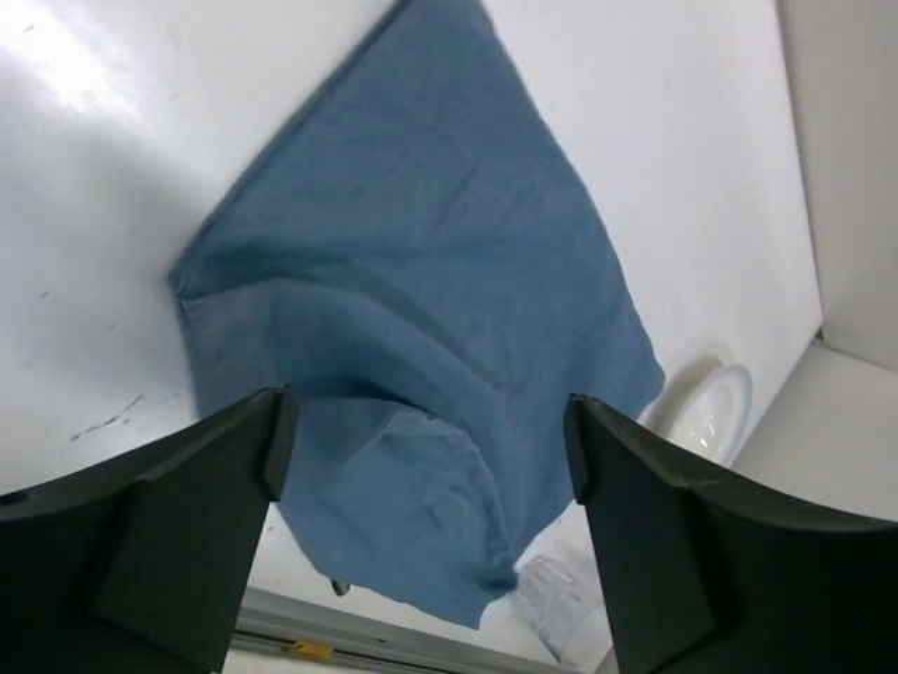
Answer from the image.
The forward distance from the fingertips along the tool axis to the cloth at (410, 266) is 195 mm.
